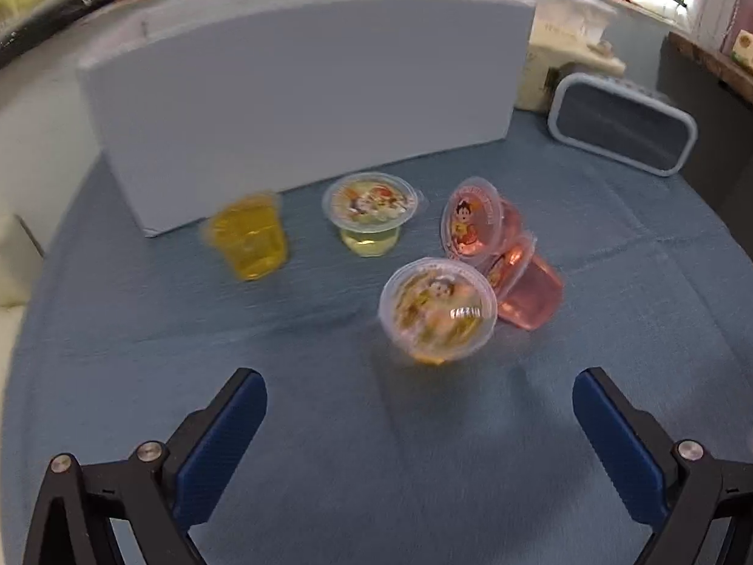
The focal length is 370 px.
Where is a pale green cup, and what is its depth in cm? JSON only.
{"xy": [371, 216], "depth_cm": 18.1}
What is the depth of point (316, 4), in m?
0.15
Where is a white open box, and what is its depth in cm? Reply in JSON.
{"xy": [301, 98], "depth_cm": 18.8}
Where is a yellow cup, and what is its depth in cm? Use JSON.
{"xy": [250, 234], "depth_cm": 17.0}
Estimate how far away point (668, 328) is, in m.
0.19
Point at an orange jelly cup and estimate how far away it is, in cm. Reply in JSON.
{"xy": [438, 310], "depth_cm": 14.8}
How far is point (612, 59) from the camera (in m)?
0.30
